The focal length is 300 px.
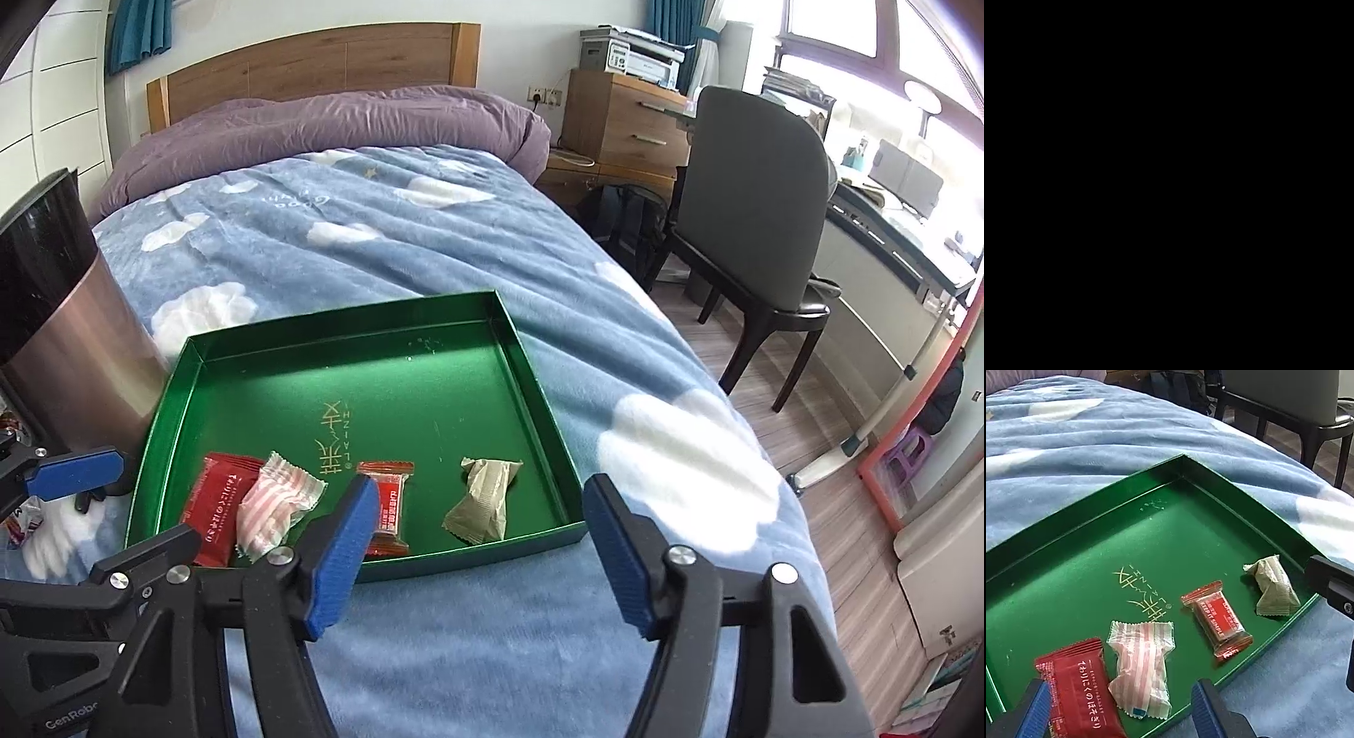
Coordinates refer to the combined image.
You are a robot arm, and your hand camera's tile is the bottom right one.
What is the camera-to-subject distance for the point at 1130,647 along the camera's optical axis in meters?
0.200

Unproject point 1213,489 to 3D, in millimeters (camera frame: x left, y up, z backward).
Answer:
(-51, 74, -337)

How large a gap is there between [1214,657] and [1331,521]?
8.96 inches

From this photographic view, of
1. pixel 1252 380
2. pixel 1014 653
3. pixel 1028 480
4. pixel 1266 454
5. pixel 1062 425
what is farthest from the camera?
pixel 1252 380

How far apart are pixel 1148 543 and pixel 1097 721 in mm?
174

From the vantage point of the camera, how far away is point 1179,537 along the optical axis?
0.987 ft

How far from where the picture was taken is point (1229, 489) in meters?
0.319

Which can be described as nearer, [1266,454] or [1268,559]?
[1268,559]

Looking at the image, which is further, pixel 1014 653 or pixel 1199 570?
pixel 1199 570

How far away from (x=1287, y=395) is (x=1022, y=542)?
895 millimetres

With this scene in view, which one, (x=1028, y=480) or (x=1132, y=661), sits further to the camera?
(x=1028, y=480)

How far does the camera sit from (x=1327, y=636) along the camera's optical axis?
0.229m

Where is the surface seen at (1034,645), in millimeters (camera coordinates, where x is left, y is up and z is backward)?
(109, -72, -220)

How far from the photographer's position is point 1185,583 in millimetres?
263

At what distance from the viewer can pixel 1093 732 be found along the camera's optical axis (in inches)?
6.70

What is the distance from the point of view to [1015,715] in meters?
0.076

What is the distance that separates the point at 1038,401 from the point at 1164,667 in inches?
28.55

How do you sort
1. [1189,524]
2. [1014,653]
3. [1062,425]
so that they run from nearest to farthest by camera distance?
[1014,653] → [1189,524] → [1062,425]

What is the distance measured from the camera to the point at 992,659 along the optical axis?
0.209 m

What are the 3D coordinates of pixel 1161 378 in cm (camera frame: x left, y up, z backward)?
(0.3, 87.7, -133.1)

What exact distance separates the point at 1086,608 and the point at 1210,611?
0.336 feet

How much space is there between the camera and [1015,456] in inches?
16.43

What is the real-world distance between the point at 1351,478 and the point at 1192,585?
159.4 cm
